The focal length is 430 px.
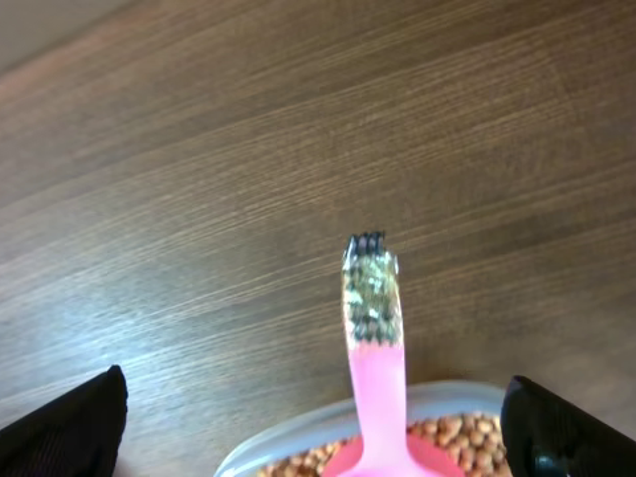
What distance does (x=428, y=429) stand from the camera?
0.190 meters

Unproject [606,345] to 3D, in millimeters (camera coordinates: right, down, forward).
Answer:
(150, 55, 222)

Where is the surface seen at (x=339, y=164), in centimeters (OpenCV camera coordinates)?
(1.3, -4.4, 26.0)

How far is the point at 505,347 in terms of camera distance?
0.761 ft

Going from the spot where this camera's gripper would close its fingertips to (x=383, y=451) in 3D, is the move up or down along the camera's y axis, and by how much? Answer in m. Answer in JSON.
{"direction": "down", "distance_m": 0.049}

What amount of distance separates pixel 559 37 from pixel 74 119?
0.318m

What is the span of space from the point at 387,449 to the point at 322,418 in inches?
1.14

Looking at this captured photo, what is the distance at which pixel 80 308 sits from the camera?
290mm

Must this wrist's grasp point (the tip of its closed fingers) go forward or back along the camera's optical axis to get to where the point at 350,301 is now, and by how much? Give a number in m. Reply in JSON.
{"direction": "forward", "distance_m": 0.066}

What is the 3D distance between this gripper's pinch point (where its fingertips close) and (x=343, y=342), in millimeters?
158

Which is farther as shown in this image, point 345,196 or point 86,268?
point 86,268

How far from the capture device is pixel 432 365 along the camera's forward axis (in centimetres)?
23.9

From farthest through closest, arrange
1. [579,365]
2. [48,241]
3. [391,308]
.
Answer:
[48,241]
[579,365]
[391,308]

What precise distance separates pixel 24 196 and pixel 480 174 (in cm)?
31.1

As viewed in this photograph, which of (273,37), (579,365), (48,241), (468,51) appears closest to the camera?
(579,365)

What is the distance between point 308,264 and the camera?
0.849ft

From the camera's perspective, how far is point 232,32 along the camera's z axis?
11.17 inches

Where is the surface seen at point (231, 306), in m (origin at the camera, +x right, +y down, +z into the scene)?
(-0.054, 0.042, 0.267)

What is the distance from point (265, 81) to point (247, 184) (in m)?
0.068

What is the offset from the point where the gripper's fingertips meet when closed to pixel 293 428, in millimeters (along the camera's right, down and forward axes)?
(-10, 46, 87)

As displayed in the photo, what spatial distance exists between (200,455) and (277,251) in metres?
0.134

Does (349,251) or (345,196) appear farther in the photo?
(345,196)

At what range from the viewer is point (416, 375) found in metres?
0.240

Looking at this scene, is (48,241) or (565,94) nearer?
(565,94)

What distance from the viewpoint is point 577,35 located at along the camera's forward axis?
9.40 inches

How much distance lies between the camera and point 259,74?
27.7cm
